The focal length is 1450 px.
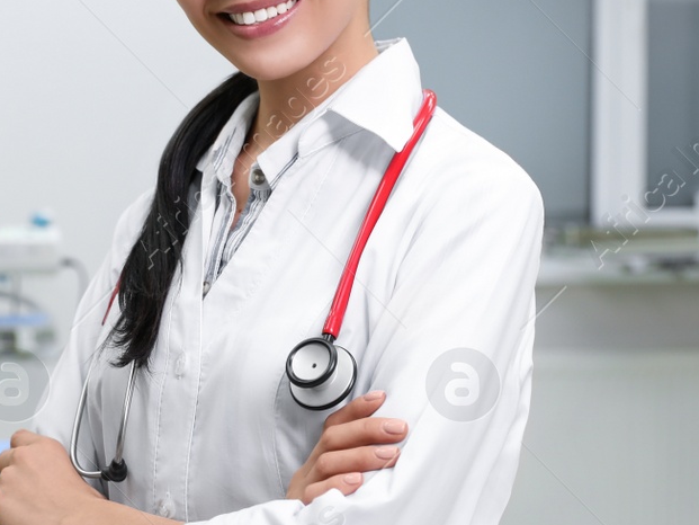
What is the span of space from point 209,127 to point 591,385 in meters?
2.58

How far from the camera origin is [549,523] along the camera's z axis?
3.61m

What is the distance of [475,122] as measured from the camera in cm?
364

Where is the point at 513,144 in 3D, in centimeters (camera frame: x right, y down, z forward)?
(41, -30, 370)

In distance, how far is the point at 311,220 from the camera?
1.00 metres

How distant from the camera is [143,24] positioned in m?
3.27

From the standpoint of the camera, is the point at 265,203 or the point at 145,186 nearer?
the point at 265,203

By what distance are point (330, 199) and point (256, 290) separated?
0.28ft

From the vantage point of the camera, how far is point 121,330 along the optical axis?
1063mm

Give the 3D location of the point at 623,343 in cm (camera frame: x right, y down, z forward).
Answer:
(68, 20, 372)

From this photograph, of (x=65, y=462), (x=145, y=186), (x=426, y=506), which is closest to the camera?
(x=426, y=506)

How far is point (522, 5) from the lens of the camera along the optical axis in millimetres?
3621

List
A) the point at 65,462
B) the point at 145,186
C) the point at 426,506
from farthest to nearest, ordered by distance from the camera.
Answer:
the point at 145,186 > the point at 65,462 > the point at 426,506

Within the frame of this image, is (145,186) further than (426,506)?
Yes

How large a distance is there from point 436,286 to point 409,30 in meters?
2.60

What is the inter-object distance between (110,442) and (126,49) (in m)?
2.29

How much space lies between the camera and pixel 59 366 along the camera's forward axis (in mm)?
1165

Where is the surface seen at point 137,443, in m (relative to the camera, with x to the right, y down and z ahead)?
(-0.15, 0.13, 1.03)

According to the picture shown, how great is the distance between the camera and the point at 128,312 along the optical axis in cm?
106

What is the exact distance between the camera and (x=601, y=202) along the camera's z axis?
3.77 metres

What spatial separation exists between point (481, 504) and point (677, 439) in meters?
2.83

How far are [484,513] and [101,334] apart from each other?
330 millimetres
